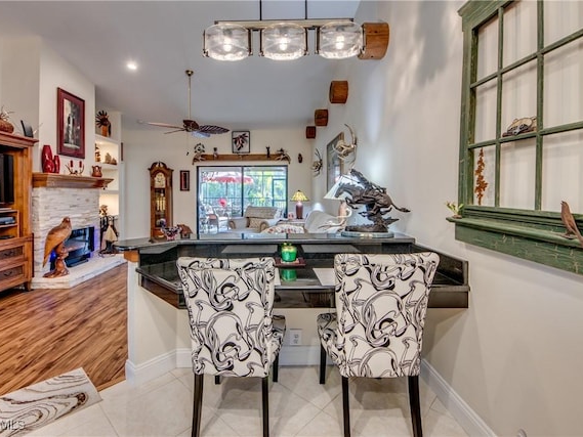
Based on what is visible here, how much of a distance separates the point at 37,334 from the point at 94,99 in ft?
13.6

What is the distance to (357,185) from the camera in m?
2.53

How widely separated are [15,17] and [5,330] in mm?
3415

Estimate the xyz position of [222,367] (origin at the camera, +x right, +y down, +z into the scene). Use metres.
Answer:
(-0.34, 0.73, 1.48)

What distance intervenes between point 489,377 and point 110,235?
6.34 metres

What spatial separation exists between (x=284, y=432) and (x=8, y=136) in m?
4.11

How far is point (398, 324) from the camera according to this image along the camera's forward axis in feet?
4.73

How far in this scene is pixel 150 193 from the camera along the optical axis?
25.8ft

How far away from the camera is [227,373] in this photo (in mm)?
1490

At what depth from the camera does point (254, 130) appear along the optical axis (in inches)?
309

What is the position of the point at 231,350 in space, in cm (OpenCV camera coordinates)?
(-29, 64, 146)

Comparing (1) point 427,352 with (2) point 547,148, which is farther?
(1) point 427,352

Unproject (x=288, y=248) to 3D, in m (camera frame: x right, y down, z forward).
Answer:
(-0.02, 0.20, 2.00)

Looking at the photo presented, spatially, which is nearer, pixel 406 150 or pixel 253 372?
pixel 253 372

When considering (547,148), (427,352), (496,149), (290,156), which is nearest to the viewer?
(547,148)

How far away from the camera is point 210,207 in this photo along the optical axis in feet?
26.5

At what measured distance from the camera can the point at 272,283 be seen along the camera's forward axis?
1417 mm

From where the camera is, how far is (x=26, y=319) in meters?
2.94

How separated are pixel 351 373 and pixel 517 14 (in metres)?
1.73

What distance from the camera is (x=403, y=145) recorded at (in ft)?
7.94

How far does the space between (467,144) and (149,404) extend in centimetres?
230

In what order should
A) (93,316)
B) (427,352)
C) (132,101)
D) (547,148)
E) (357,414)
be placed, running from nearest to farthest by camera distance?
1. (547,148)
2. (357,414)
3. (427,352)
4. (93,316)
5. (132,101)

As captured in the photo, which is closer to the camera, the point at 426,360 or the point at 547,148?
the point at 547,148
